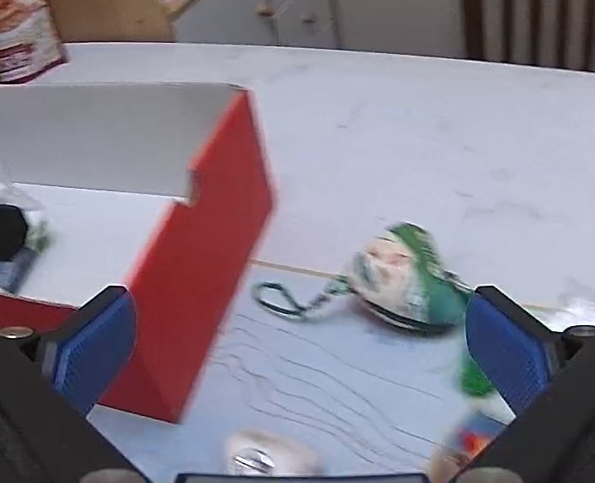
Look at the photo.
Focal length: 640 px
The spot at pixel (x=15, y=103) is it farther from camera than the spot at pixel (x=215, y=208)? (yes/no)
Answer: Yes.
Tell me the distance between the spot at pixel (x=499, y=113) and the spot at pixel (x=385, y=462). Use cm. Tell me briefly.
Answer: About 34.3 cm, straight-line.
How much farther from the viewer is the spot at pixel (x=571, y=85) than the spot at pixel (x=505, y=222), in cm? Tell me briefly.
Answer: 11.0 cm more distance.
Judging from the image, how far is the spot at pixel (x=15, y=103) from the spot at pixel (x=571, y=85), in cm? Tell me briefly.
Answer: Around 51.3 cm, point to point.
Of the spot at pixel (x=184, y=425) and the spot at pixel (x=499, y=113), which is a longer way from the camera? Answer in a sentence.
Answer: It would be the spot at pixel (x=499, y=113).
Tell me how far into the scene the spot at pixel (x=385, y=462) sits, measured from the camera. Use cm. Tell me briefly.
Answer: Maybe 33.8 cm.
